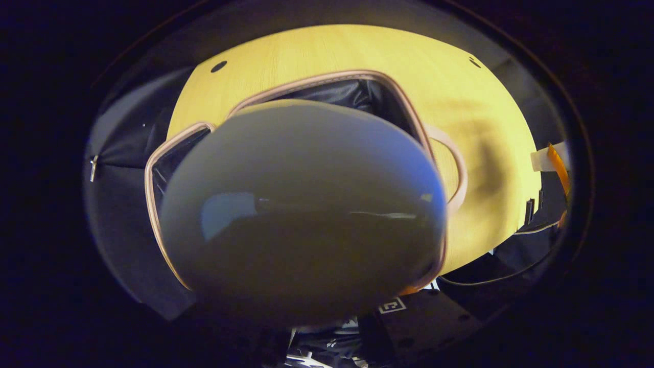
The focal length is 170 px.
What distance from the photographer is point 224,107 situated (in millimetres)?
246

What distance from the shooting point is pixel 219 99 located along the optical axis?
0.24 metres

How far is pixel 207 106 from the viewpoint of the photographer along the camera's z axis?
0.792ft
